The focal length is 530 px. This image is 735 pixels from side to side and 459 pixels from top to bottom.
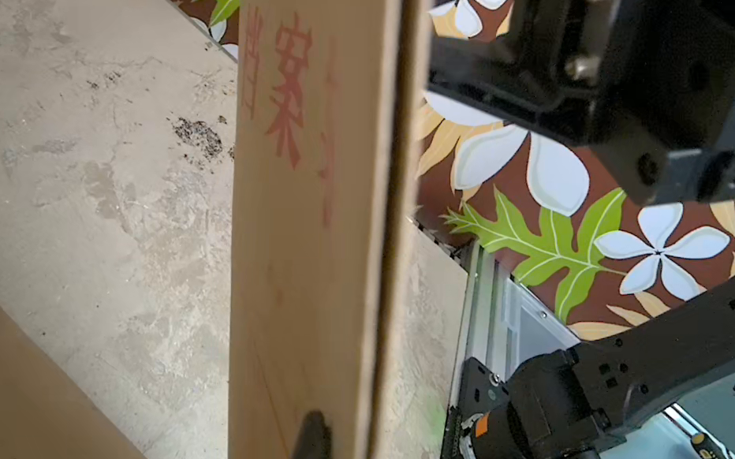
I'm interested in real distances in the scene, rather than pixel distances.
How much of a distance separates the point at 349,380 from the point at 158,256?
422mm

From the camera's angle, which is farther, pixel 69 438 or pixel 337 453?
pixel 69 438

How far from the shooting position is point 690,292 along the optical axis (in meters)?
0.74

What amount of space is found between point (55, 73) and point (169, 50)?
0.498 feet

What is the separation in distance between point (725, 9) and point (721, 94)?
1.9cm

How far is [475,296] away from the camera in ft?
2.38

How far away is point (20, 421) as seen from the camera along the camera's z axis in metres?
0.34

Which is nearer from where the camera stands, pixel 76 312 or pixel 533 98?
pixel 533 98

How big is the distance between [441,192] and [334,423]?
0.71 m

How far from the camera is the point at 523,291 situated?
0.81 metres

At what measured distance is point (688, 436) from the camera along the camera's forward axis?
86.7cm

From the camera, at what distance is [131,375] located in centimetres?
39.3

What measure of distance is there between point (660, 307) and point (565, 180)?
21.7 cm

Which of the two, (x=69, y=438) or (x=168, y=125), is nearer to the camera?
(x=69, y=438)

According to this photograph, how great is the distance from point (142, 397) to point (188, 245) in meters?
0.13

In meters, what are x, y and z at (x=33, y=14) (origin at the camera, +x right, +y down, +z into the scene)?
(-0.345, -0.207, 0.504)

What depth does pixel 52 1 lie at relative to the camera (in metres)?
0.53

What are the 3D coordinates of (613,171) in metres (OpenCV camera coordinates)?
(0.068, -0.016, 0.152)

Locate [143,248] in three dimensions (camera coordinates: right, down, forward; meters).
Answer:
(-0.191, 0.013, 0.449)

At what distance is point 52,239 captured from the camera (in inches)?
15.85

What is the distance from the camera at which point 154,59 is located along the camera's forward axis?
582mm

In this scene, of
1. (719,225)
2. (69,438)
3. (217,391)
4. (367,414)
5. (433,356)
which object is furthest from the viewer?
(719,225)

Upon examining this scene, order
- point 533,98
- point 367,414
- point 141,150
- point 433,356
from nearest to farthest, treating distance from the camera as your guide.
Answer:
point 367,414, point 533,98, point 141,150, point 433,356
